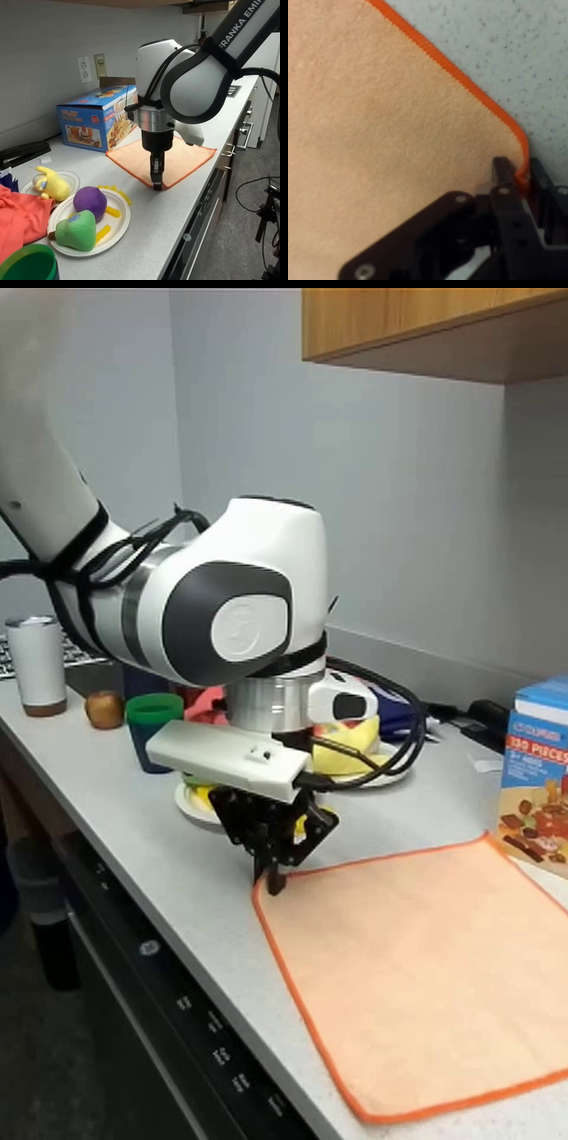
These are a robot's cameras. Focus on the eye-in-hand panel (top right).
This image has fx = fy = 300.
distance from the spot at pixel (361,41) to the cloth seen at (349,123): 43 mm
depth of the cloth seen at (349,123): 167 mm
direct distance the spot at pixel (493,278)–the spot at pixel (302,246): 148 mm
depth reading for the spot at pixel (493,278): 83 mm
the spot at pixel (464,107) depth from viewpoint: 159 mm
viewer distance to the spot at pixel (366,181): 177 mm
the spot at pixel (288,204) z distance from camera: 185 mm
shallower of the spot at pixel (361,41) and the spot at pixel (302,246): The spot at pixel (361,41)
